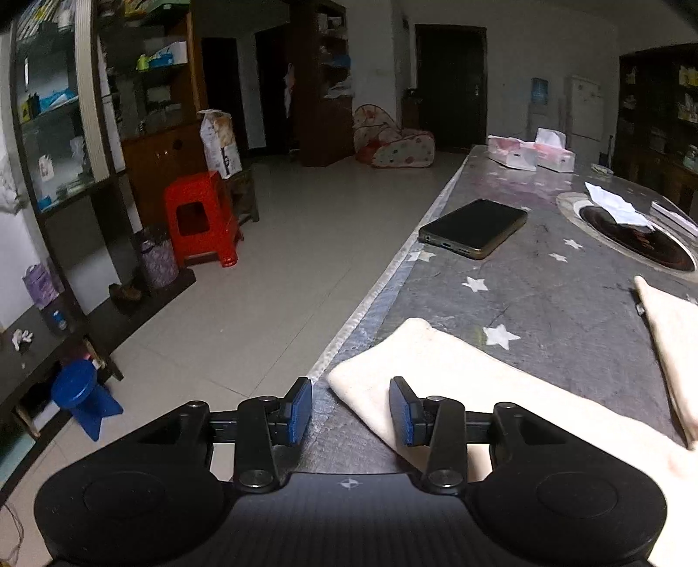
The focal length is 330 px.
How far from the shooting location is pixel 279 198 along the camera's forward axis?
8.626 ft

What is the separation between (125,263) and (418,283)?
1616 mm

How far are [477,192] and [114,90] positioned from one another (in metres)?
1.899

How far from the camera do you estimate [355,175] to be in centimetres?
307.1

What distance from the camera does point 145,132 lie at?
1.465 metres

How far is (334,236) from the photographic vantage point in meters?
1.927

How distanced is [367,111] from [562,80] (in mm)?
2841

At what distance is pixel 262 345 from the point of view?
1.199 metres

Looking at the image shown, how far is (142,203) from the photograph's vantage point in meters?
1.433

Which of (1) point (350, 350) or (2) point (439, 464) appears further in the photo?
(1) point (350, 350)

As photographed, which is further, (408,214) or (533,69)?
(533,69)

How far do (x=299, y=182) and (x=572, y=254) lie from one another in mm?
3047

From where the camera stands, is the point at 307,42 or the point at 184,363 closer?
the point at 184,363

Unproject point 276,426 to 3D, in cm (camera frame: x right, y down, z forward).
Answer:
(-2.3, 3.7, 9.5)

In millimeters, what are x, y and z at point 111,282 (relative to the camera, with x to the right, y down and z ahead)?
(-1279, -130, 1381)

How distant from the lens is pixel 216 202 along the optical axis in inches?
60.73

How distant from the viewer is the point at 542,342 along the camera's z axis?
0.197m

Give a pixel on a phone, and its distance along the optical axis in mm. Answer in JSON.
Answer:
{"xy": [473, 227], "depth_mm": 330}
